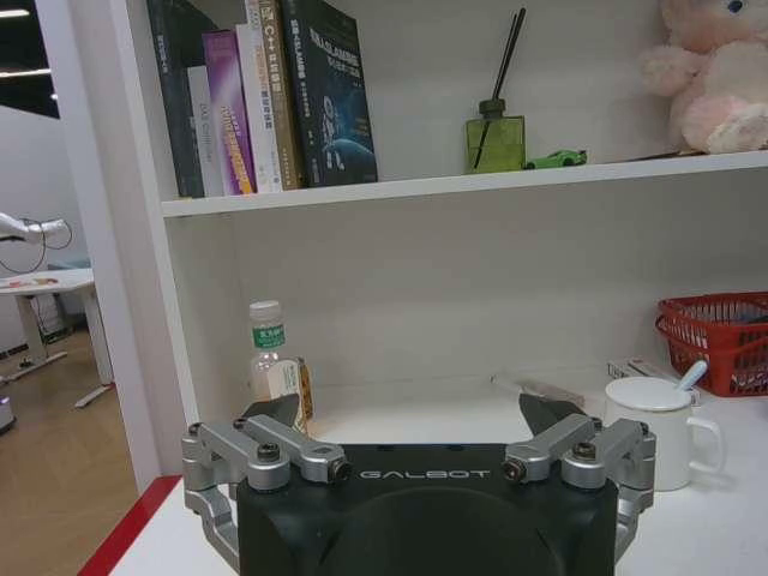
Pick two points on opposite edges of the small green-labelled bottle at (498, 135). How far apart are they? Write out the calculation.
Actual size: about 8.8 cm
Edges: (467, 136), (525, 135)
Size in the image = sqrt((525 - 467)^2 + (136 - 135)^2) = 58 px
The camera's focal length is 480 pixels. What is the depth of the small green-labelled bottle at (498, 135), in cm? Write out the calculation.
Depth = focal length * actual size / size in the image = 480 * 8.8 / 58 = 72.8 cm
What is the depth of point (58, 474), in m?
2.123
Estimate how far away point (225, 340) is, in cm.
73.7
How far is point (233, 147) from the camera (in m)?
0.614
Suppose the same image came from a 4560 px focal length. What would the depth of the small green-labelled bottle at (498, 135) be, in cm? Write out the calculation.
Depth = focal length * actual size / size in the image = 4560 * 8.8 / 58 = 691.9 cm
